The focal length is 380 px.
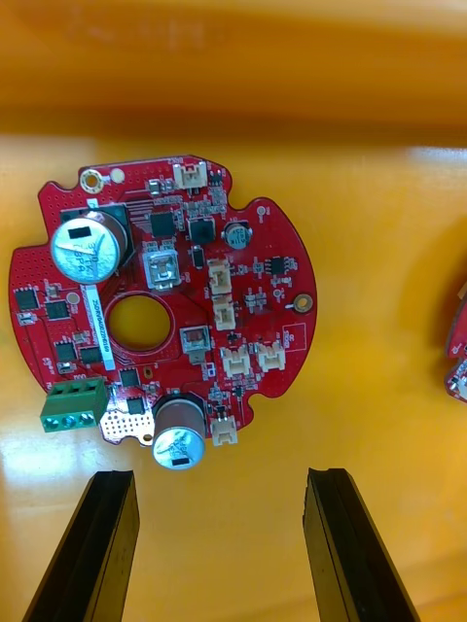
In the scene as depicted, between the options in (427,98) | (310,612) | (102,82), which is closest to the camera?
(102,82)

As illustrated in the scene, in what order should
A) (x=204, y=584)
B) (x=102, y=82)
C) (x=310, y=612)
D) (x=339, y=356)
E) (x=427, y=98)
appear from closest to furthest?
(x=102, y=82), (x=427, y=98), (x=339, y=356), (x=204, y=584), (x=310, y=612)

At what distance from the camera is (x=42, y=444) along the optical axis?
129 millimetres

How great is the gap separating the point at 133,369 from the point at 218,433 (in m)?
0.035

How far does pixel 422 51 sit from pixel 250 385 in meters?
0.118

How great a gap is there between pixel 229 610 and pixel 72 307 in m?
0.173

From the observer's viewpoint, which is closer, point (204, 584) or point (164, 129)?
point (164, 129)

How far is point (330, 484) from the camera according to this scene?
96mm

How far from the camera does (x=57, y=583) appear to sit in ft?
0.230

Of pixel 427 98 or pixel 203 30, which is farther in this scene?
pixel 427 98

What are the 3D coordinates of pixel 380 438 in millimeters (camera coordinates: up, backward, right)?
(-61, -170, 70)

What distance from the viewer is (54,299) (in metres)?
0.111

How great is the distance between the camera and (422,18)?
113 mm

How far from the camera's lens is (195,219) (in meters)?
0.106

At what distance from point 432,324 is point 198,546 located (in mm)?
137

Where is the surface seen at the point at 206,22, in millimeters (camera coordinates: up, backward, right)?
(74, -100, -5)

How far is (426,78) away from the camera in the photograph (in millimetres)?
119

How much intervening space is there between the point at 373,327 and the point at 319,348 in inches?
0.91

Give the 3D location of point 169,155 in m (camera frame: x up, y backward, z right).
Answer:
(0.042, -0.108, -0.015)

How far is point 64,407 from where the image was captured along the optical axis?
0.363 ft

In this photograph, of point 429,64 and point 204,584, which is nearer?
point 429,64

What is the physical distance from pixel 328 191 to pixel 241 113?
0.037 m

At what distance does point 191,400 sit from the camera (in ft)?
0.407
